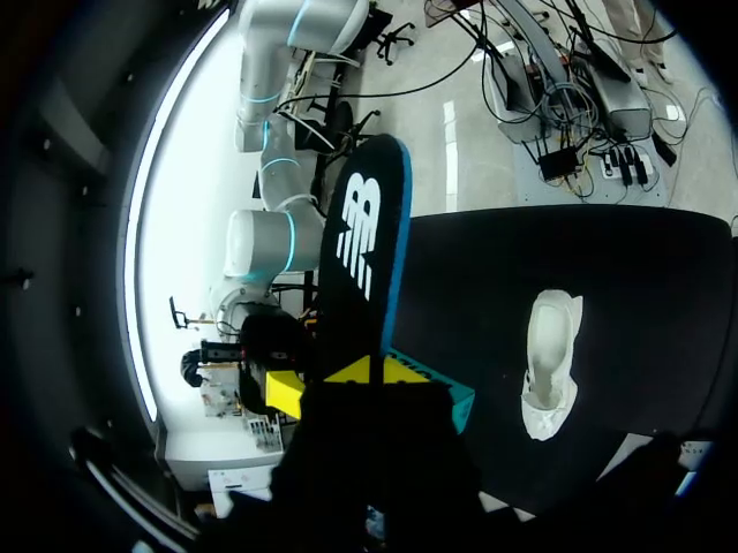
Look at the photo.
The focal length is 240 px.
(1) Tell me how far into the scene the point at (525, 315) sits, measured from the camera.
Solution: 0.40m, roughly.
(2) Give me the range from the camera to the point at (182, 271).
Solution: Around 2.24m.
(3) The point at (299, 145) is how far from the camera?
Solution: Roughly 2.00m from the viewpoint.
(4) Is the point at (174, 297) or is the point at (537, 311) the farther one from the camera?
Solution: The point at (174, 297) is the farther one.
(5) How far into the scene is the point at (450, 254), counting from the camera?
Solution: It's roughly 0.57m from the lens.
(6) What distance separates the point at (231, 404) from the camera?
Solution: Maybe 2.57m.
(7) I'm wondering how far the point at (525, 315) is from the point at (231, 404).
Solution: Around 3.59m.
